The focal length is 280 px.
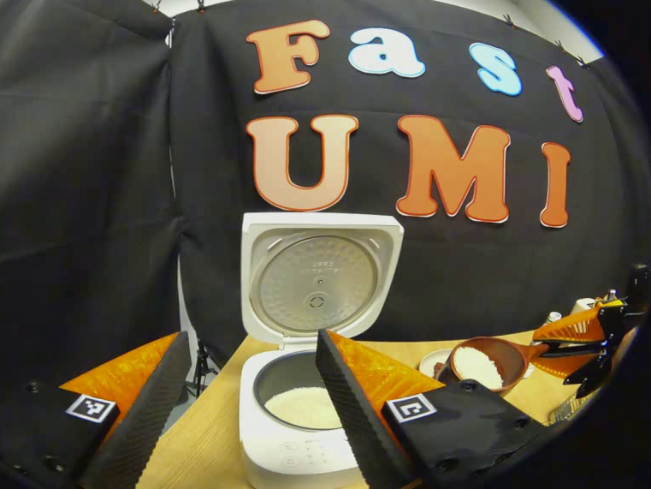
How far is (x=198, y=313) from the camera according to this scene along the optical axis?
952mm

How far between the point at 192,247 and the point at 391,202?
685 mm

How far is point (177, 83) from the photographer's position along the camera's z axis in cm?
71.8

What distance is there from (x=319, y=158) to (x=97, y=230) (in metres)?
0.65

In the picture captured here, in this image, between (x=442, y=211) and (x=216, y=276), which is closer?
(x=442, y=211)

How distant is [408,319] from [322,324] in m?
0.45

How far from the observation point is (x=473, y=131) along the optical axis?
0.66m

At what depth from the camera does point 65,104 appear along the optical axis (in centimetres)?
32.3

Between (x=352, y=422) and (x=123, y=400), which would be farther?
(x=352, y=422)

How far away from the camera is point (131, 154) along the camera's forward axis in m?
0.59

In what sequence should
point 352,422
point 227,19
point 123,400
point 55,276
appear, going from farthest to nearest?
point 227,19
point 55,276
point 352,422
point 123,400

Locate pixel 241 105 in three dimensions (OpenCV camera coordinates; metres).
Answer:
(-0.248, -0.514, 0.756)

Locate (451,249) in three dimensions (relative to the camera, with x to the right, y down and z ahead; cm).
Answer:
(37.3, 2.2, 74.7)

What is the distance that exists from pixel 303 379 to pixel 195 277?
2.151 feet

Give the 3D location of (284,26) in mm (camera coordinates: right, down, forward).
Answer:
(-71, -836, 652)

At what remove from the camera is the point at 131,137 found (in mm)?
581

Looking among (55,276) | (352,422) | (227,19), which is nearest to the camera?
(352,422)

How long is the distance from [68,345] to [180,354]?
25.45 inches

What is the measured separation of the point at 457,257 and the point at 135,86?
3.706 feet

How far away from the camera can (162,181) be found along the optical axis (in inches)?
29.92

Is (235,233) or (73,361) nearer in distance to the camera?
(73,361)

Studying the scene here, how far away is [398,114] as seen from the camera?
67.8cm

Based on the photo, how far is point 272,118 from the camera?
0.74 meters
